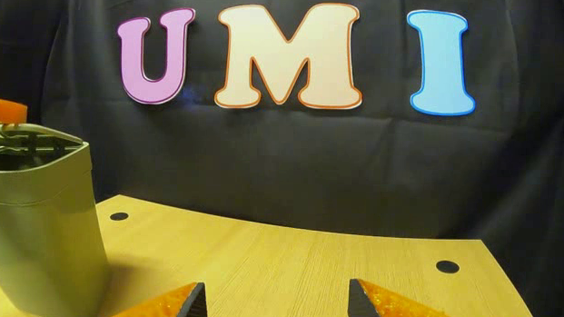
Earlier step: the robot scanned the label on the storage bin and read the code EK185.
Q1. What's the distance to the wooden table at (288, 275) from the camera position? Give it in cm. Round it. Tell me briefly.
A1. Roughly 49 cm from the viewpoint.

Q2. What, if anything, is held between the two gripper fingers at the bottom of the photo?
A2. Nothing

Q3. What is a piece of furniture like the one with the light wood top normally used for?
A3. Putting things on

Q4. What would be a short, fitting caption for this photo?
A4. Gripper at a table beneath UMI letters

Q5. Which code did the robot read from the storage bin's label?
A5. The robot read the code EK185 from the label.

